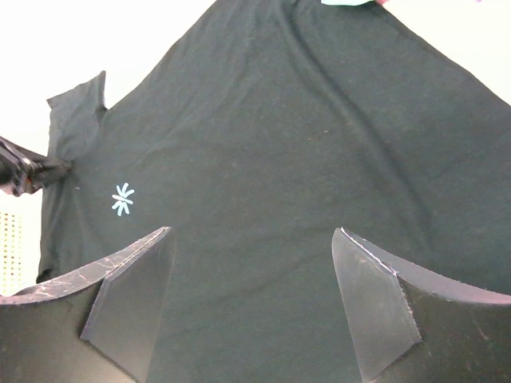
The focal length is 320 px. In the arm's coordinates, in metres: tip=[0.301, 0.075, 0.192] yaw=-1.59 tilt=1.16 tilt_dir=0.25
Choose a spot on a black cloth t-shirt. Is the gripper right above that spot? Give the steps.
Black cloth t-shirt: at (295, 120)
Spot straight below the gripper: (349, 244)
Error right in the picture ≈ -0.051 m
Error up in the picture ≈ 0.141 m
Picture right, in the arm's axes = (cos(yaw), sin(yaw)) = (cos(-1.59), sin(-1.59)) = (-0.019, -1.000)
Picture up, in the arm's axes = (-sin(yaw), cos(yaw)) = (1.000, -0.019)
Move = error right × picture right + error up × picture up = -0.051 × (-0.019, -1.000) + 0.141 × (1.000, -0.019) = (0.142, 0.048) m
Goal = tip + move = (0.301, 0.075) + (0.142, 0.048) = (0.443, 0.123) m
Length of the move = √(0.142² + 0.048²) = 0.150 m
Lined up (within 0.02 m)? 0.150 ≥ 0.02, so no
